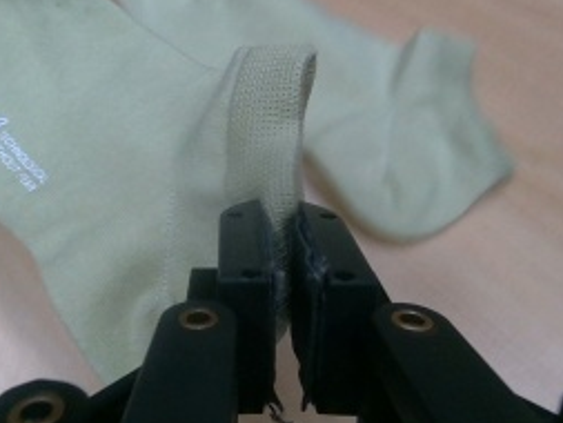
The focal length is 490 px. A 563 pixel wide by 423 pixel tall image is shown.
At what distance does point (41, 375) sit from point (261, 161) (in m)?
0.114

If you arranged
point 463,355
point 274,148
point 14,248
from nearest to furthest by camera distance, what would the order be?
point 463,355
point 274,148
point 14,248

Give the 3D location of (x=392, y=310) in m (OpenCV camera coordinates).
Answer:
(0.017, 0.015, 0.075)

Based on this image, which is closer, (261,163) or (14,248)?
(261,163)

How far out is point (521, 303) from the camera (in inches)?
7.24

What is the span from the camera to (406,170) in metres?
0.206

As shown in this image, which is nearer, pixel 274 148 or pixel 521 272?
pixel 274 148

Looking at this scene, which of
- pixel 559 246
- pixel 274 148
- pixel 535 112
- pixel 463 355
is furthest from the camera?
pixel 535 112

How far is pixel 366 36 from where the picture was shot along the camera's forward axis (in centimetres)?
23.9

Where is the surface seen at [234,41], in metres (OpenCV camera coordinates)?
(-0.023, -0.081, 0.231)

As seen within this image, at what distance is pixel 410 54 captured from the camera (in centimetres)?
23.5

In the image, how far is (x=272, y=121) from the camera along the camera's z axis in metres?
0.106

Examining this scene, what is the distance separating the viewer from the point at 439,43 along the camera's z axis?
240mm

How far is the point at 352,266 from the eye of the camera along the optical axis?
0.264 ft

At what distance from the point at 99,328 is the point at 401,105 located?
15.8 centimetres

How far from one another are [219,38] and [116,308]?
0.149 m

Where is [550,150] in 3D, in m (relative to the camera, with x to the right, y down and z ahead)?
(0.112, -0.026, 0.216)

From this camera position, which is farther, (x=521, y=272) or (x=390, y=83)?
(x=390, y=83)

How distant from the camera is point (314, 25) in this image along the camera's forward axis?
240 mm

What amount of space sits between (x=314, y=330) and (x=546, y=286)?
0.469ft

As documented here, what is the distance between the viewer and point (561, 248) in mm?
196

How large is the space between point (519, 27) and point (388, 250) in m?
0.141

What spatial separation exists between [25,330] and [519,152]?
208mm
